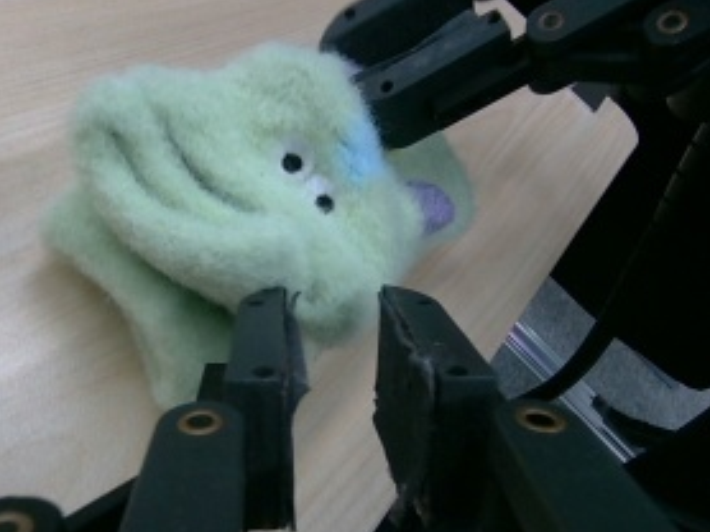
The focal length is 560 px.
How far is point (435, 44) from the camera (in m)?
0.130
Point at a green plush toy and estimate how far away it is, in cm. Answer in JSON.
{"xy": [241, 195], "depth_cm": 11.8}
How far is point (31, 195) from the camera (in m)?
0.144
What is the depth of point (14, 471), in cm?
11.0
